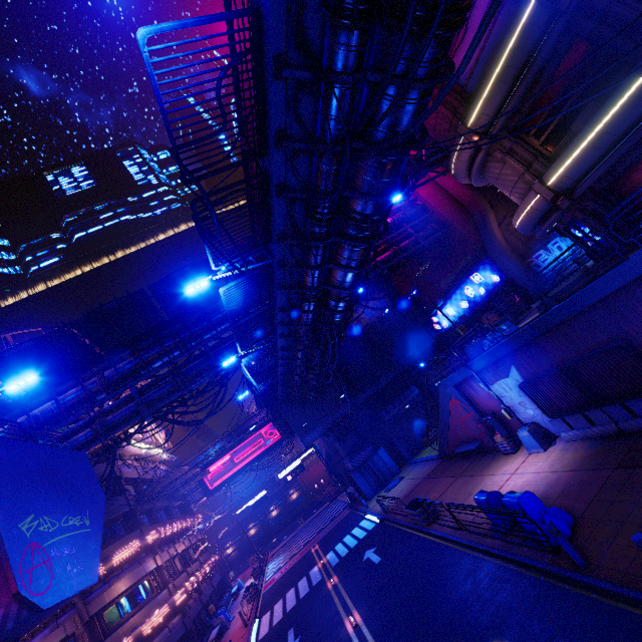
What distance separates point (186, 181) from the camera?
7457 mm

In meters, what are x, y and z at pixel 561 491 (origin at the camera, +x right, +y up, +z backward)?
(8.13, -5.76, -10.87)

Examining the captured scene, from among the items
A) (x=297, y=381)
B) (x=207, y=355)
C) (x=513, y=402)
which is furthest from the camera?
(x=297, y=381)

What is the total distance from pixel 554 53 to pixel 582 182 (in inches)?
201

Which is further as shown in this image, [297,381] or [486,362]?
[297,381]

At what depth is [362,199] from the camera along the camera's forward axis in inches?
371

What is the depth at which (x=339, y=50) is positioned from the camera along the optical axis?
6.25 metres

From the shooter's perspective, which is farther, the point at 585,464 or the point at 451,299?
the point at 451,299

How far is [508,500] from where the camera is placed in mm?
10227

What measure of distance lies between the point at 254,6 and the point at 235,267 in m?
4.87

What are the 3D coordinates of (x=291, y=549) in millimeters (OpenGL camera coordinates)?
(-3399, -26216, -36875)

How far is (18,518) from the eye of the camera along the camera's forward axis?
10.6m

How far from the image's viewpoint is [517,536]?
9.87 metres

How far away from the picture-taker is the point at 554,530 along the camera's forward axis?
7.99m

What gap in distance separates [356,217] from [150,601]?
2890 cm

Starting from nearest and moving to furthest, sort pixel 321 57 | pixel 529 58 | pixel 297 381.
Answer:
pixel 321 57 → pixel 529 58 → pixel 297 381

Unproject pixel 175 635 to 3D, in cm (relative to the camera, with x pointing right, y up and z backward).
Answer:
(-997, -2148, -2192)

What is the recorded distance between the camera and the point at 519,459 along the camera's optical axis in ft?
49.5

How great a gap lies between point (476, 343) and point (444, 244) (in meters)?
16.2

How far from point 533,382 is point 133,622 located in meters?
28.3

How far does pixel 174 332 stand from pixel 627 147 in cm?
2548

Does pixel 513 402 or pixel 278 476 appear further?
pixel 278 476

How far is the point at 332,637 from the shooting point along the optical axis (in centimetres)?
1359
